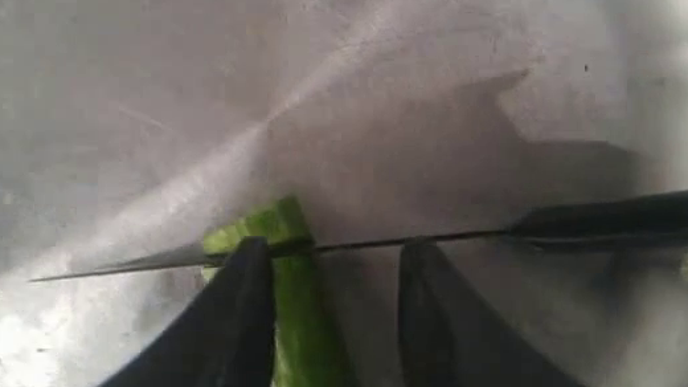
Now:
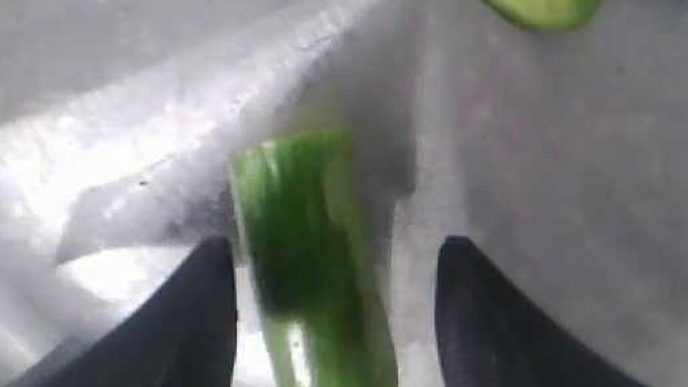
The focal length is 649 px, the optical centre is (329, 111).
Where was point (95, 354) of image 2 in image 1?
on the gripper
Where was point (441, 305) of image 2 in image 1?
on the gripper
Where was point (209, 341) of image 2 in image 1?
on the gripper
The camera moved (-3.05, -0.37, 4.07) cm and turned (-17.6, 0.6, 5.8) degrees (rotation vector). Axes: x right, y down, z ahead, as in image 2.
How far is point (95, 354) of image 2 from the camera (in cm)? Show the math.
Match in image 1: it moves with the camera, so can't triangulate
Estimated depth ≈ 7.9 cm
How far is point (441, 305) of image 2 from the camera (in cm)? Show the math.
Match in image 1: it moves with the camera, so can't triangulate
Estimated depth ≈ 11.3 cm
